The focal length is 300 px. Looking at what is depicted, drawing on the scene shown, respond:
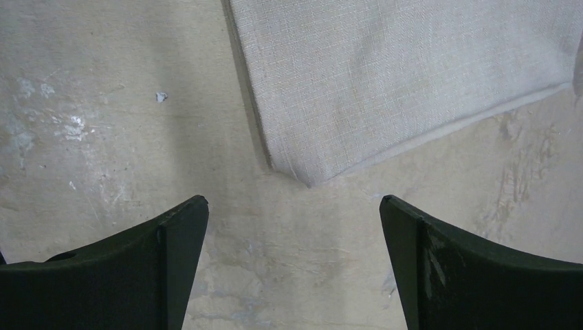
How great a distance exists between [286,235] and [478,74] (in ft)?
0.590

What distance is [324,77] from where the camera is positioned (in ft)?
0.602

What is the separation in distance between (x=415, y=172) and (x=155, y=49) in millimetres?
192

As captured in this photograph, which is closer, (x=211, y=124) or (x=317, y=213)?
(x=211, y=124)

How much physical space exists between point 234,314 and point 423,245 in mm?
167

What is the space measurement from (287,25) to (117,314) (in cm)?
15.6

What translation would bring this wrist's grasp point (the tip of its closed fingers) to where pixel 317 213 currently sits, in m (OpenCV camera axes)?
(0.016, 0.016, 0.063)

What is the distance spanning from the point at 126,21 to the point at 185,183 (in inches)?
3.53

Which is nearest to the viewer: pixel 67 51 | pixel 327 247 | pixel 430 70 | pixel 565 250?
pixel 67 51

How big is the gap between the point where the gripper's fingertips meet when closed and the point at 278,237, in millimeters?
68

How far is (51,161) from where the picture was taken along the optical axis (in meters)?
0.154

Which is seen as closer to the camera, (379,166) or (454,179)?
(379,166)

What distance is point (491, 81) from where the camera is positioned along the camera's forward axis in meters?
0.218

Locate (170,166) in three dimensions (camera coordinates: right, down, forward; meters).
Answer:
(-0.073, -0.002, 0.173)

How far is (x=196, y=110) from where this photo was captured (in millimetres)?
168

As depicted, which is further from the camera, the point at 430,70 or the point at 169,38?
the point at 430,70

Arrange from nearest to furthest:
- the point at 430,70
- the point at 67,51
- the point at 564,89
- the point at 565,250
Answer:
the point at 67,51, the point at 430,70, the point at 564,89, the point at 565,250

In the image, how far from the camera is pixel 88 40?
0.469 ft

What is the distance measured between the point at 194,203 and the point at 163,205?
6.0 cm

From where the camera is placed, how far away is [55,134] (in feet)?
0.494

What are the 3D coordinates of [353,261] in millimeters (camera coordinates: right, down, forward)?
(45, 73, 237)

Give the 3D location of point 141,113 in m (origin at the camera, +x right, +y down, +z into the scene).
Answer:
(-0.084, -0.031, 0.160)

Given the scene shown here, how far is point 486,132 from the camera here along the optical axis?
0.786ft

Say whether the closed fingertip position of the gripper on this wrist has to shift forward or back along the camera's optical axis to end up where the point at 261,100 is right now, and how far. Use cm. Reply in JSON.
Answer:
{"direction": "forward", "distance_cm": 2.5}

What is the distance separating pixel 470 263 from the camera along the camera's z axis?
0.242ft

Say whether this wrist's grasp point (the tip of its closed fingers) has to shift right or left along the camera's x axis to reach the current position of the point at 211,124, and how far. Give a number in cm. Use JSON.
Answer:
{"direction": "left", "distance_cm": 4.8}

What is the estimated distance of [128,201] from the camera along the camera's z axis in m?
0.171
